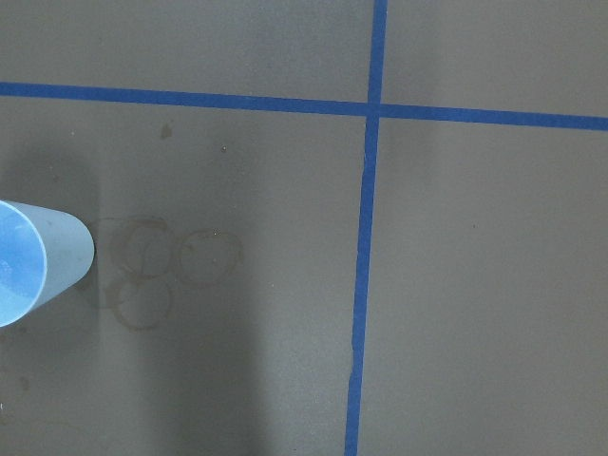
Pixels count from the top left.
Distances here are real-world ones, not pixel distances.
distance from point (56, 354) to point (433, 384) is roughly 29.7cm
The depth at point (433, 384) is 34.7cm.
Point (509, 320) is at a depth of 34.5cm.
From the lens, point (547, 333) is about 34.6cm away.
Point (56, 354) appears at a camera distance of 34.1cm.
